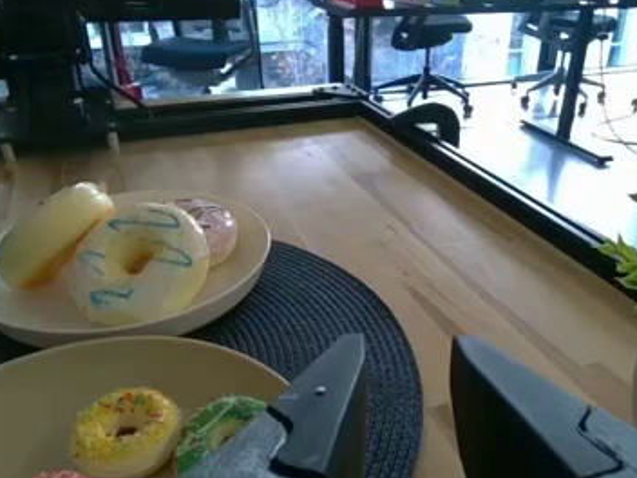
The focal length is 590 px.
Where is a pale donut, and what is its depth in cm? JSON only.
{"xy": [38, 243], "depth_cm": 35.2}
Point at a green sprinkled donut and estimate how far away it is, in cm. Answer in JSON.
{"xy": [225, 417], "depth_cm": 25.8}
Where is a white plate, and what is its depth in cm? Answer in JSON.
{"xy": [55, 315], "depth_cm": 36.1}
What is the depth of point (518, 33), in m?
4.21
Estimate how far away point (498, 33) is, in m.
4.13
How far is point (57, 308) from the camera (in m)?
0.37
